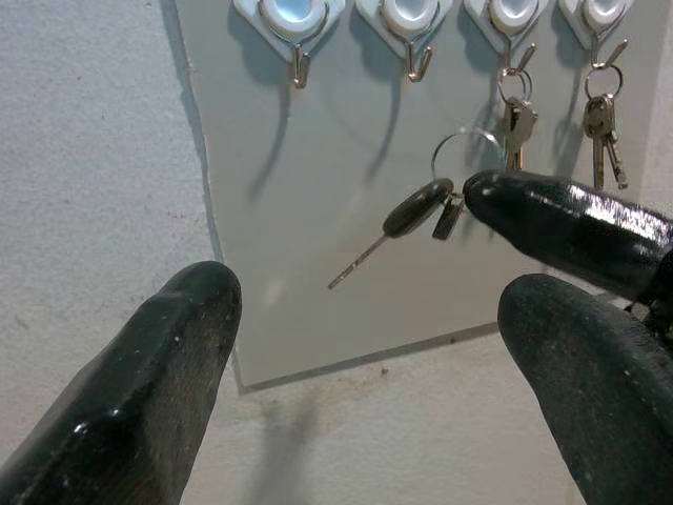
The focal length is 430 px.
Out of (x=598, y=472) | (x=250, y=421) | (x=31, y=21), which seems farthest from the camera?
(x=250, y=421)

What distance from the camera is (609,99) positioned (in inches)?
9.99

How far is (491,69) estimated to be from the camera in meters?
0.245

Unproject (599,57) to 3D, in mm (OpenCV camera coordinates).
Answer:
(162, -121, 263)

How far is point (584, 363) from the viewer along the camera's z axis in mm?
72

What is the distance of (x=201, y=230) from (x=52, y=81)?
93 millimetres

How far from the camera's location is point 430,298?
283 mm

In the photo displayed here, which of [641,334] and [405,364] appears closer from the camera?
[641,334]

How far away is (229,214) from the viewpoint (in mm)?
228

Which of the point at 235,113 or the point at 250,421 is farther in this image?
the point at 250,421

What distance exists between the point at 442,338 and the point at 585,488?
0.231 meters

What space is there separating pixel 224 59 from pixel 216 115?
0.026m

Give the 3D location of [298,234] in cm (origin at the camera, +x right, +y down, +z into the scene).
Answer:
(-2.3, -1.0, 24.1)

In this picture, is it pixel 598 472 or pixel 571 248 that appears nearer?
pixel 598 472

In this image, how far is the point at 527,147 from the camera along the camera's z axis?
0.268 metres

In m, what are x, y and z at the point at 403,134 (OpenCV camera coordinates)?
(0.036, -0.067, 0.242)

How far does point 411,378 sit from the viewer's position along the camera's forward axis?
303 mm

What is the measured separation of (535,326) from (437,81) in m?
0.189

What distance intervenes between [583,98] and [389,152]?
135 mm

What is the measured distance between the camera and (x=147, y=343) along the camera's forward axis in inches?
2.56

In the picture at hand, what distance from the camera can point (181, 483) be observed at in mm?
71

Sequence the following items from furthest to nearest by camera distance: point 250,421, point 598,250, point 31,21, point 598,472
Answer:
1. point 250,421
2. point 31,21
3. point 598,250
4. point 598,472

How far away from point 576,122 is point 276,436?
0.932ft
